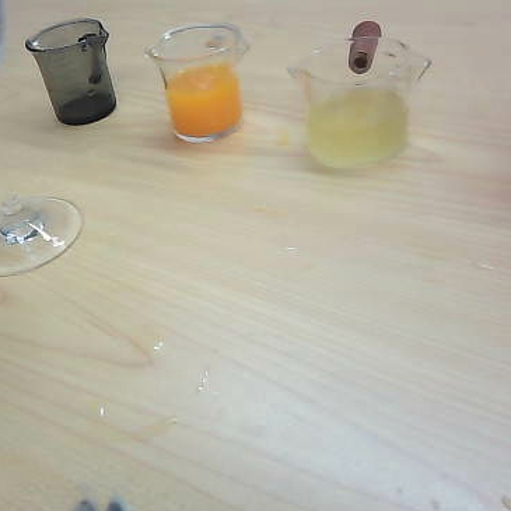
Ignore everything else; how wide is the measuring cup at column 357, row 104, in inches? Around 2.6 inches, I'd say.
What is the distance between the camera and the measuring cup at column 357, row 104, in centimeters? Maybe 37.2 centimeters.
